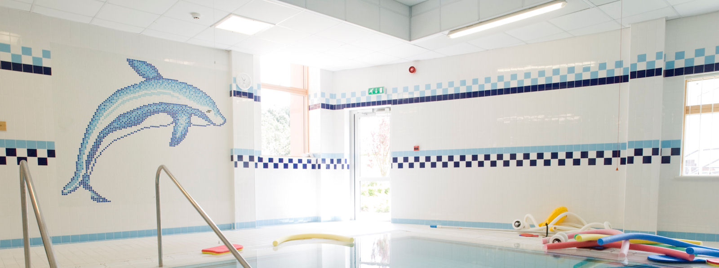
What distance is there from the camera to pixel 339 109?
25.7ft

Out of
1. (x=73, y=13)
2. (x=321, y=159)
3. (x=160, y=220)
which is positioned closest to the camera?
(x=160, y=220)

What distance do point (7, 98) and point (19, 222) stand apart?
1.40m

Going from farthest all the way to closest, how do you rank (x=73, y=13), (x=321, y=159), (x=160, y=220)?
(x=321, y=159), (x=73, y=13), (x=160, y=220)

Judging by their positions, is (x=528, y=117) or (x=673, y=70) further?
(x=528, y=117)

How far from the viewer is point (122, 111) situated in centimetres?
538

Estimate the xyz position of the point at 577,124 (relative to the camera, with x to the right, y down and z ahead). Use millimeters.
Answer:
(3009, -130, 5652)

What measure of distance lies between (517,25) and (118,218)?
5.68 metres

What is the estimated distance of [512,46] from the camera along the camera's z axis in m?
6.14

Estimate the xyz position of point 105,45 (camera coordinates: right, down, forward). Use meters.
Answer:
(-3.27, -1.14, 5.27)

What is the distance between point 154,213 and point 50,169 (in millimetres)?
1307

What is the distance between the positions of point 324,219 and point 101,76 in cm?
416

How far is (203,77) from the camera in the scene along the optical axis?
6168 millimetres

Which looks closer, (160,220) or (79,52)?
(160,220)

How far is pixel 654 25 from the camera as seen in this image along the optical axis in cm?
505

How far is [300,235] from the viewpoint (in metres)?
4.96

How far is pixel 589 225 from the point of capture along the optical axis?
16.3 feet

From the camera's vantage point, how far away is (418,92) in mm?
7035

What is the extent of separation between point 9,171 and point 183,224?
208 centimetres

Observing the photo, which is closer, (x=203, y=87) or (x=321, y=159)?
(x=203, y=87)

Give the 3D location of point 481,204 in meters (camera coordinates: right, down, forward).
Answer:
(1.89, 1.10, 6.33)

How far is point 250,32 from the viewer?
17.9 feet

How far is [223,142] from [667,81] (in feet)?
20.1
